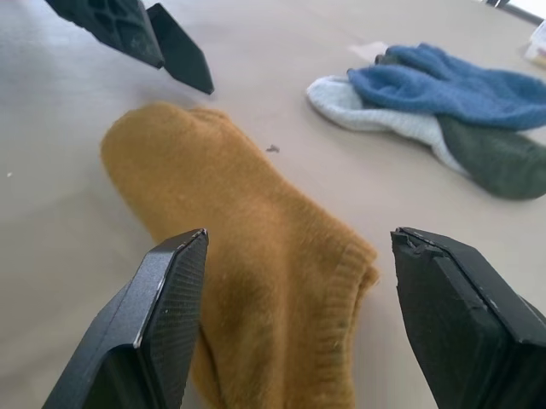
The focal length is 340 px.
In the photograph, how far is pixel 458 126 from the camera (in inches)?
9.56

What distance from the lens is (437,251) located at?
0.251 feet

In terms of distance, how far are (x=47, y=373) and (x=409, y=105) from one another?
25.2 centimetres

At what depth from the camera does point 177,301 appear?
0.07m

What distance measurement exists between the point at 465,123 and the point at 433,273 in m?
0.22

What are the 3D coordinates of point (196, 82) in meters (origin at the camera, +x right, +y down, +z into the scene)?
(-0.051, -0.086, 0.237)

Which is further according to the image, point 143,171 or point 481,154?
point 481,154

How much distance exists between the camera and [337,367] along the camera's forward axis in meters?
0.11

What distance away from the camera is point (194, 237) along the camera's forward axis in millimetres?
94

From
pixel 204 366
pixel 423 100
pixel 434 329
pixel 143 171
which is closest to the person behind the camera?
pixel 434 329

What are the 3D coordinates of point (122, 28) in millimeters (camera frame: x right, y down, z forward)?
(-74, -90, 170)

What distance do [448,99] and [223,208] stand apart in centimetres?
19.2

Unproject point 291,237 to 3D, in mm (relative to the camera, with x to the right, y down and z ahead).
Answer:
(10, 15, 154)

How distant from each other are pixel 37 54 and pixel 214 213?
22.2 cm

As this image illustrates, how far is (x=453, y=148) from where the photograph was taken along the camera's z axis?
0.24 meters

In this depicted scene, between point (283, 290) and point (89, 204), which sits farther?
point (89, 204)

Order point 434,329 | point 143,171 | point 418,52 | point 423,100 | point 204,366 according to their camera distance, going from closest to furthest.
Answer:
1. point 434,329
2. point 204,366
3. point 143,171
4. point 423,100
5. point 418,52

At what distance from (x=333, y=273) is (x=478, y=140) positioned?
0.598 ft

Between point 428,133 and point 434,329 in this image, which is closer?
point 434,329

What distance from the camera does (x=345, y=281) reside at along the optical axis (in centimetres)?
13.3

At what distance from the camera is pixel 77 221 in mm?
169

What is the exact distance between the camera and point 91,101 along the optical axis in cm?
23.2

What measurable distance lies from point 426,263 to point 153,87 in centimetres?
23.9
